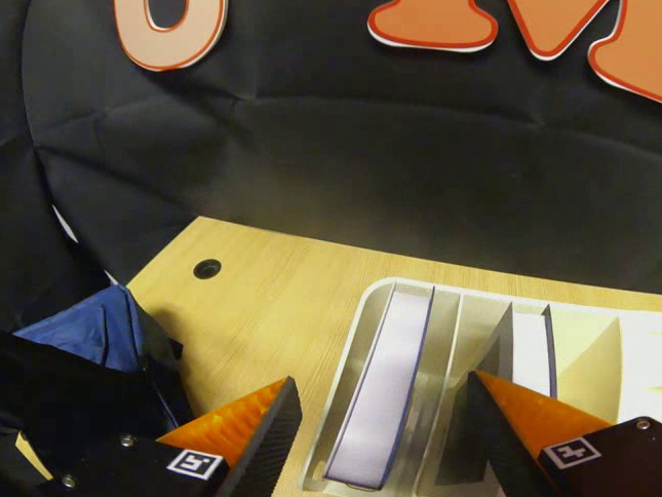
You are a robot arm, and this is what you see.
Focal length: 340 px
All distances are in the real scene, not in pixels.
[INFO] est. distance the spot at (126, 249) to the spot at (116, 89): 39.7 centimetres.
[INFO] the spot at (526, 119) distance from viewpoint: 28.5 centimetres.
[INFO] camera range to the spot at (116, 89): 40.2 centimetres.
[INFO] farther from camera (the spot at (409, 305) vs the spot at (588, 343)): The spot at (588, 343).
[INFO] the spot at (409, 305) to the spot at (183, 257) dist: 54.5 centimetres.
